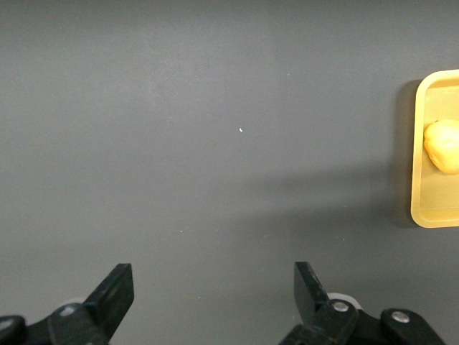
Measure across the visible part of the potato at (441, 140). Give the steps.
Real size ≈ 8.0 cm
Edge pixels: (441, 121), (441, 170)
Size in the image = 170 - 121 = 49 px
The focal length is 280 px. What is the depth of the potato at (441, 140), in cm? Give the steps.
Distance = focal length × real size / size in the image = 280 × 8.0 / 49 = 45.7 cm
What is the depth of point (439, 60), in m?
0.452
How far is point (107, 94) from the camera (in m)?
0.475
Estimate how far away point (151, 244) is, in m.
0.529
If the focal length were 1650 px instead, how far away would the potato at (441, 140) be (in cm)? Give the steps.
Distance = focal length × real size / size in the image = 1650 × 8.0 / 49 = 269.4 cm
